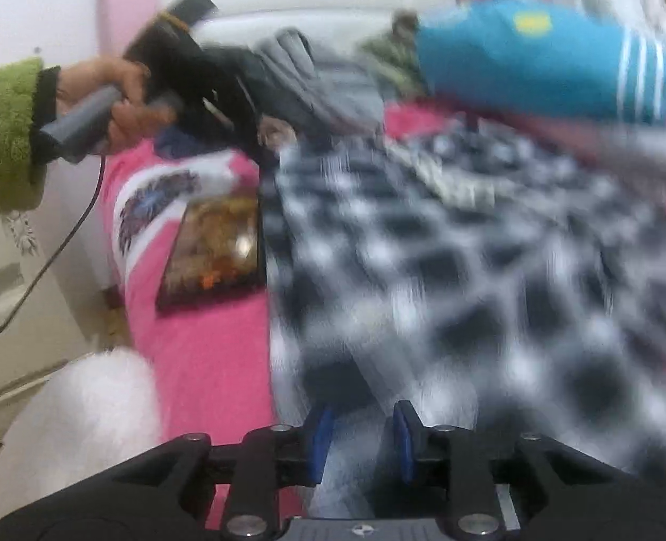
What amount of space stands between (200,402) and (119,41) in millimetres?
905

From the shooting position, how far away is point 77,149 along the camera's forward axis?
255 mm

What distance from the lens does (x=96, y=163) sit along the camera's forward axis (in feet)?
2.667

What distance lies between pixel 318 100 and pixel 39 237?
1.610ft

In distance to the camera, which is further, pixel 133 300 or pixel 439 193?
pixel 439 193

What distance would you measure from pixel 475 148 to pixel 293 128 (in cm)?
24.3

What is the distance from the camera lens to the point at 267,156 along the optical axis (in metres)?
0.376

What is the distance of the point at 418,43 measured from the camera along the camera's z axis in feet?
2.106

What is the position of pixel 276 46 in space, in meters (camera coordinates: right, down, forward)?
(-0.085, -0.325, 0.505)

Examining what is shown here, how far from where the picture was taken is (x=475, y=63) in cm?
55.4

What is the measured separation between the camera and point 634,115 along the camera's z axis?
0.379 meters

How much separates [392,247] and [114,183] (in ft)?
1.543

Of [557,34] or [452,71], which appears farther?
[452,71]

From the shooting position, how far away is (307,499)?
135mm

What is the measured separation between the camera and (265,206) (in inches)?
13.15

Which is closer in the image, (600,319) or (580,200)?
(600,319)

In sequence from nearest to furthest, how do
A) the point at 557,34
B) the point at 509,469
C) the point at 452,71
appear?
the point at 509,469 < the point at 557,34 < the point at 452,71

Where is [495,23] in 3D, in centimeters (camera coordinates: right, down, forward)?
(24.6, -40.4, 50.5)

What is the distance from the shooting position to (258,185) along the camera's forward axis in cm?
39.1

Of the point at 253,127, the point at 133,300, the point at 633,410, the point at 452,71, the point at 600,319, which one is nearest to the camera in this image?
the point at 633,410

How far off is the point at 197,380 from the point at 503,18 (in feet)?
2.120

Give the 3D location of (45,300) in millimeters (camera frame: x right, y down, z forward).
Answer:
(-494, 36, 549)

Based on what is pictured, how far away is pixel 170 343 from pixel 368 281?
0.128 meters
